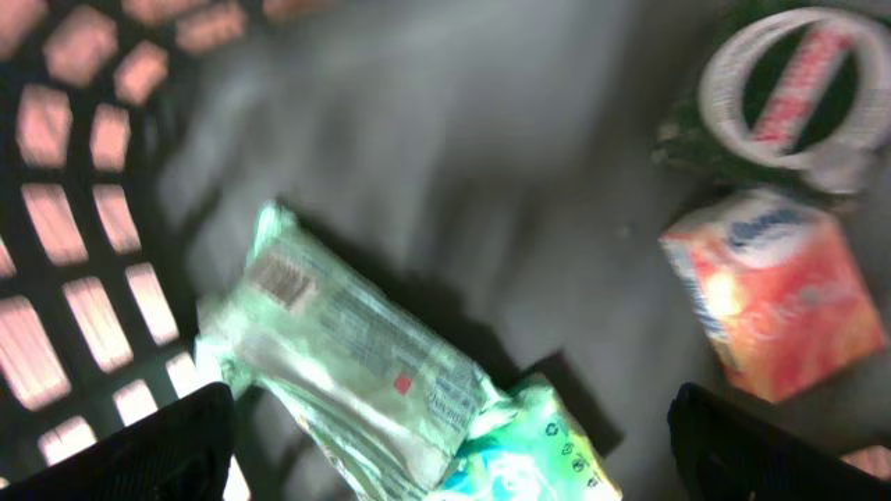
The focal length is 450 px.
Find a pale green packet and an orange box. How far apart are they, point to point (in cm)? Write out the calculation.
Pale green packet: at (350, 348), depth ≈ 15.8 cm
Orange box: at (773, 301), depth ≈ 16.2 cm
Difference across the image ≈ 15.3 cm
Depth difference = 16.2 − 15.8 = 0.4 cm
Total distance = √(difference across the image² + depth difference²) = √(15.3² + 0.4²) = 15.3 cm
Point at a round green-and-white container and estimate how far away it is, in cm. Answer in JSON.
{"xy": [795, 91], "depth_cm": 15.0}
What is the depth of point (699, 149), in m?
0.16
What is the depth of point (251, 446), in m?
0.19
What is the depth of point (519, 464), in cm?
16.8
